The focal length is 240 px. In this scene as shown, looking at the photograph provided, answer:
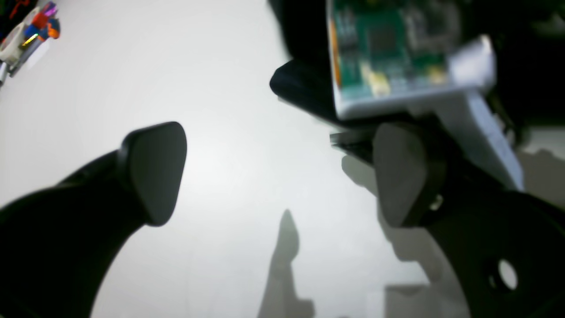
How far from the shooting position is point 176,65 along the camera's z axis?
0.374 meters

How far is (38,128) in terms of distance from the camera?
452 mm

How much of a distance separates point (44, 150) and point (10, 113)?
0.213 m

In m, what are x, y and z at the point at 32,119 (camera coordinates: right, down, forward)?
(-0.508, -0.084, 0.470)

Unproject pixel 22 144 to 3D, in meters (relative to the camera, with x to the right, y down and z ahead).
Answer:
(-0.505, -0.032, 0.447)

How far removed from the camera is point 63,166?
0.384m

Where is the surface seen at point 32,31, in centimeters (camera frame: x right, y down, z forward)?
(-60.9, -31.1, 55.8)

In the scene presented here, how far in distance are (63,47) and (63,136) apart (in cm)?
25.1

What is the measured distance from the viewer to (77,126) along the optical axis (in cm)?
41.2

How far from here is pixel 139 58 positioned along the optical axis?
1.349 ft

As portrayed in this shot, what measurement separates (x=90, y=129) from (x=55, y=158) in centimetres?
7.9

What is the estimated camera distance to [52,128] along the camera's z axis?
436mm

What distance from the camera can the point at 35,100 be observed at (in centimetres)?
49.1

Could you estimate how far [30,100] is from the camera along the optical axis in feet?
1.639

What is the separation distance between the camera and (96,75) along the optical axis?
0.441m

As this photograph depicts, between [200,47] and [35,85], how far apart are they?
0.442m

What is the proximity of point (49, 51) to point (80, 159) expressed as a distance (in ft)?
1.194

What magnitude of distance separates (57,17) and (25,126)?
30.3 centimetres
